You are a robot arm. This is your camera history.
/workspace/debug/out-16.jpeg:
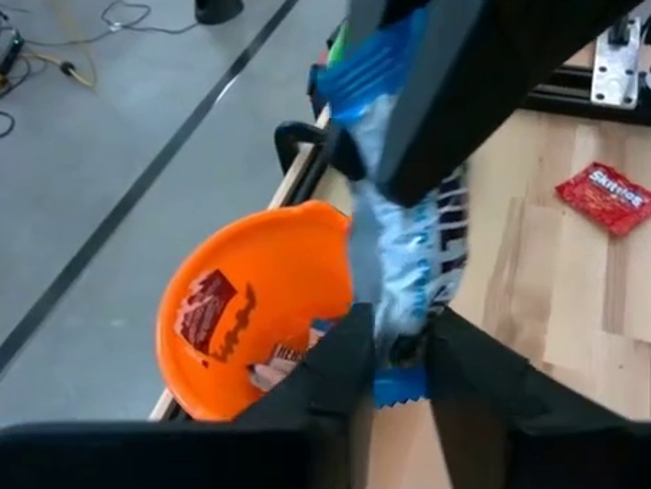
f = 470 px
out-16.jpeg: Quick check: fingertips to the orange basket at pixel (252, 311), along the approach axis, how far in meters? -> 0.261
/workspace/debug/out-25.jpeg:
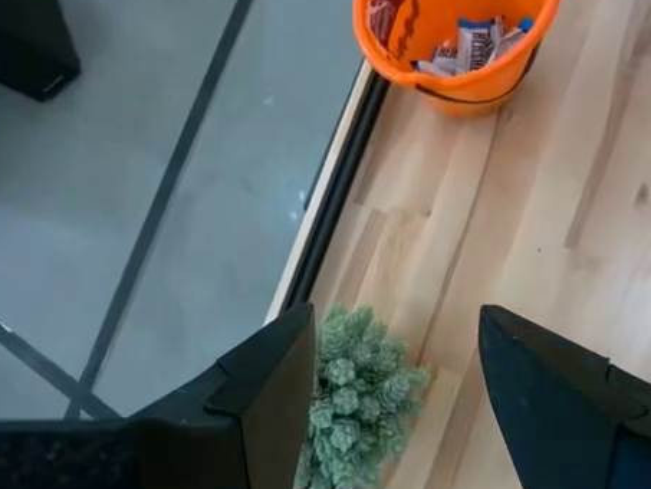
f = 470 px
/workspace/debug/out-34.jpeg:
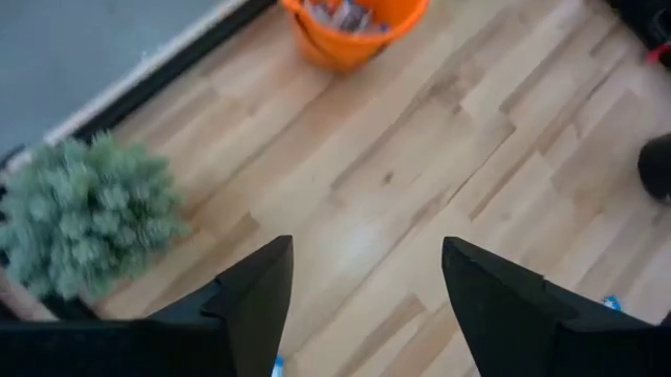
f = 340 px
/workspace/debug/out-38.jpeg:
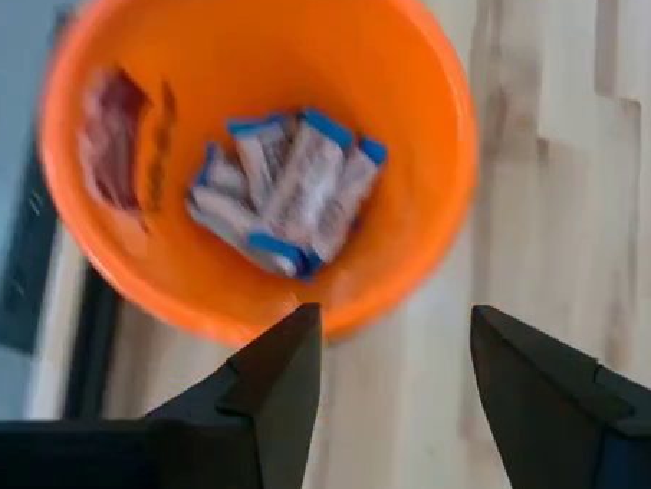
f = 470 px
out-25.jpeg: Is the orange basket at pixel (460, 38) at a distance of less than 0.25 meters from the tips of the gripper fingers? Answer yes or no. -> no
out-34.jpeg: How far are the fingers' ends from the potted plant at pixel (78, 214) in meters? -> 0.276
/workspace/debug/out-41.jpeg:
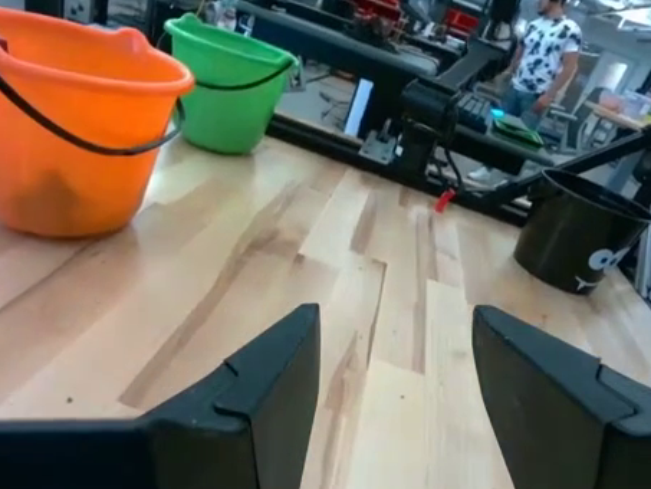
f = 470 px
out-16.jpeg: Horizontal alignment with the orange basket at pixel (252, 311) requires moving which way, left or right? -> left
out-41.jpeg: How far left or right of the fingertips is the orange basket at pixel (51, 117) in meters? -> left by 0.193
